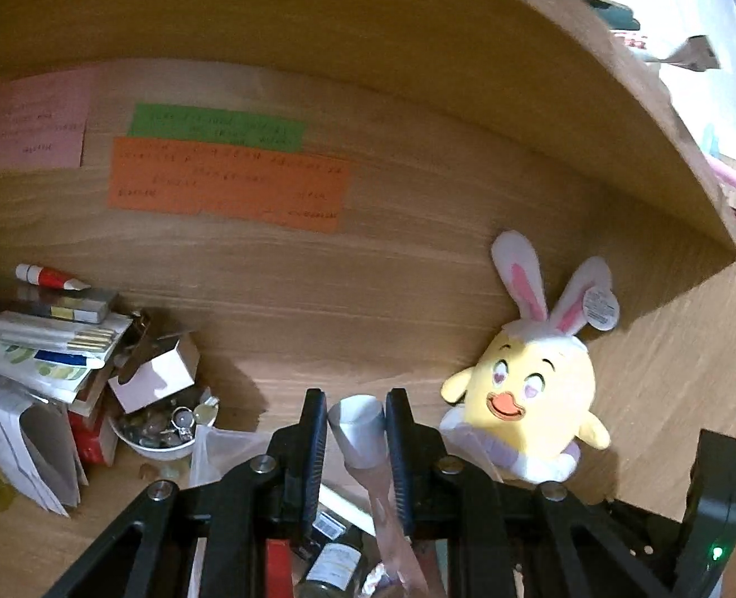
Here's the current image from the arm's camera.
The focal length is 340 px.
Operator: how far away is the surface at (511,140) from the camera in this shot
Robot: 301 millimetres
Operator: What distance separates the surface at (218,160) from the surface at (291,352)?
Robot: 201 millimetres
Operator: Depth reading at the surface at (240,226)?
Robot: 271 millimetres
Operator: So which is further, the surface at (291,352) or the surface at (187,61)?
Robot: the surface at (291,352)
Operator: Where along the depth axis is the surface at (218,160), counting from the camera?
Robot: 240 millimetres
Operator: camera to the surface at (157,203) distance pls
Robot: 237 millimetres
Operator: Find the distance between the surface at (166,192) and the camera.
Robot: 236 millimetres
